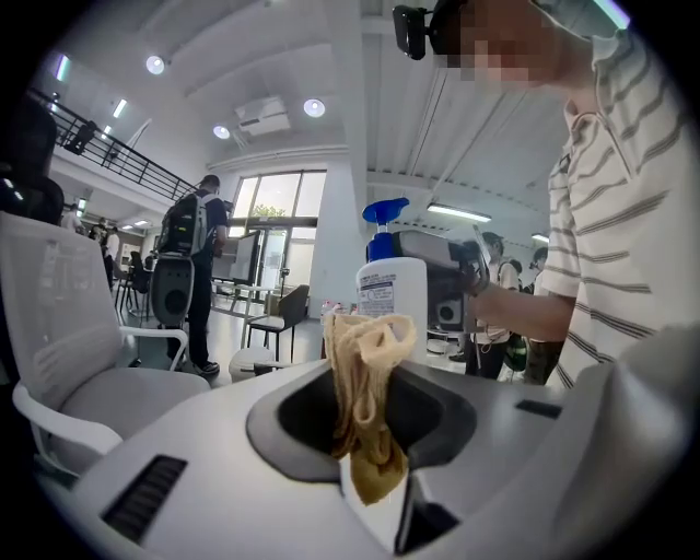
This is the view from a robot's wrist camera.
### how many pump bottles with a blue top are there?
There is one.

### distance from camera to the spot at pixel (x=258, y=242), in meters?
1.25 meters

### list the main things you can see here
I can see office chairs, a pump bottle, a tan cloth, a screen, a railing, ceiling lights, windows and several people.

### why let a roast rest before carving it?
Resting lets the juices settle back through the meat, so less runs out when you cut it.

### In terms of depth, which comes first from the camera: the spot at pixel (x=374, y=289) or the spot seen at (x=368, y=383)?
the spot seen at (x=368, y=383)

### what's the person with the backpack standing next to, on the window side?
They're standing next to a large dark screen.

### What is the depth value of the spot at pixel (x=303, y=260), in meters?
4.52 meters

### Depth order question: does the spot at pixel (x=296, y=142) come after the spot at pixel (x=384, y=173) going away from the camera?
yep

